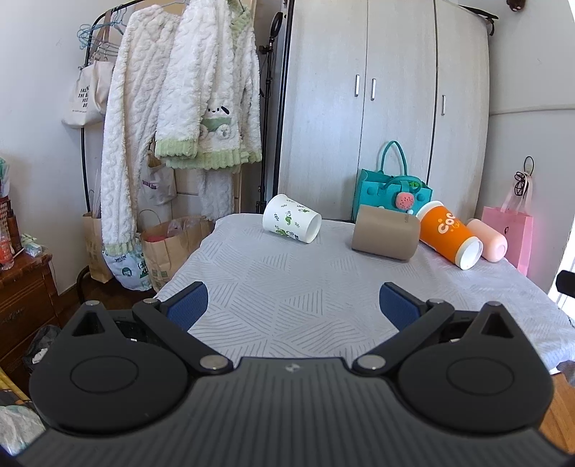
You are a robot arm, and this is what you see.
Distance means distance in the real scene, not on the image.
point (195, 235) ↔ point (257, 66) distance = 74.7 cm
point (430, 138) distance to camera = 107.1 cm
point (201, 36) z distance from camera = 59.3 cm
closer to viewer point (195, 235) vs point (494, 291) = point (494, 291)
